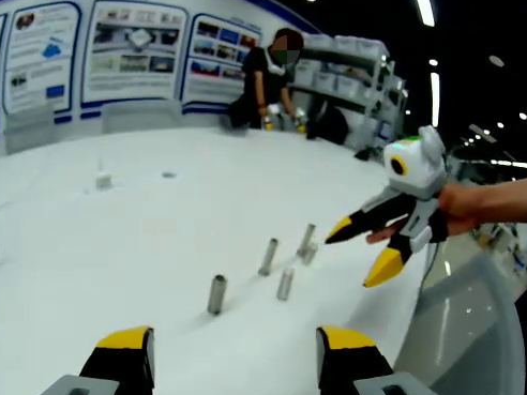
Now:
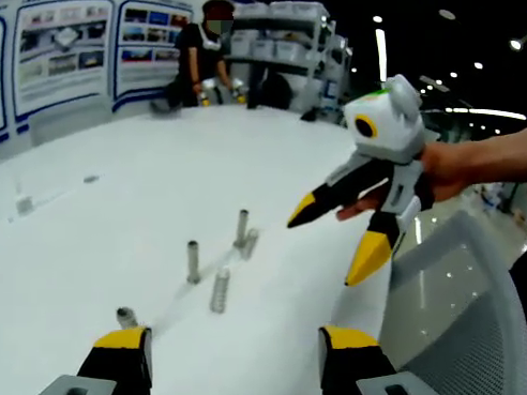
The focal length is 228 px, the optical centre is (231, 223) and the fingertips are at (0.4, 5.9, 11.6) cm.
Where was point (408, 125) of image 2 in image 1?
[432, 168]
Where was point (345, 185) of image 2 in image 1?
[376, 213]
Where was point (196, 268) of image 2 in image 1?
[272, 261]
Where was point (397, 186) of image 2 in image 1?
[416, 217]
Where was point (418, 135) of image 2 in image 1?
[439, 177]
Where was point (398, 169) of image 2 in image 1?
[419, 203]
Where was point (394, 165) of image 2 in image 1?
[417, 200]
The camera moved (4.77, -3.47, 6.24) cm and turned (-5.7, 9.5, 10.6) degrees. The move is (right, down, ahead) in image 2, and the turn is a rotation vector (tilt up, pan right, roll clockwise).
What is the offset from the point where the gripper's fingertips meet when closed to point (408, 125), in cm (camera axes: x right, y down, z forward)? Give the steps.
In image 1: (432, 168)
Lens distortion: too large to triangulate
Depth ≈ 14.5 cm
Right of the camera ≈ 16.0 cm
Down from the camera ≈ -8.9 cm
From the fingertips = (right, down, depth) − fingertips = (16.0, -8.9, 14.5) − (0.4, 5.9, 11.6) = (15.6, -14.8, 2.9) cm
Between the fingers? no
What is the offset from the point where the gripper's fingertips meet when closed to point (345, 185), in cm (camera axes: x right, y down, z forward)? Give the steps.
In image 1: (376, 213)
Lens distortion: too large to triangulate
Depth ≈ 22.6 cm
Right of the camera ≈ 12.5 cm
Down from the camera ≈ -4.2 cm
From the fingertips = (right, down, depth) − fingertips = (12.5, -4.2, 22.6) − (0.4, 5.9, 11.6) = (12.1, -10.1, 11.0) cm
Between the fingers? no
